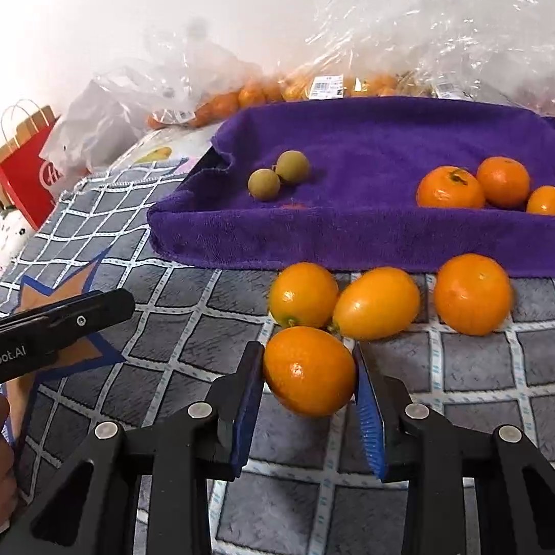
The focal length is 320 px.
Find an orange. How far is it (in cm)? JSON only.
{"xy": [309, 369], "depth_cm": 9.7}
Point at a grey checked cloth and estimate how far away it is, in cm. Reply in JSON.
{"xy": [306, 517], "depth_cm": 9.1}
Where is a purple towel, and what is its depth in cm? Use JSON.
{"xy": [369, 150], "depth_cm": 26.7}
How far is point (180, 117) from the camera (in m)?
0.390
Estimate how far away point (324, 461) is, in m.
0.107
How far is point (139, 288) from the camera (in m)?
0.192
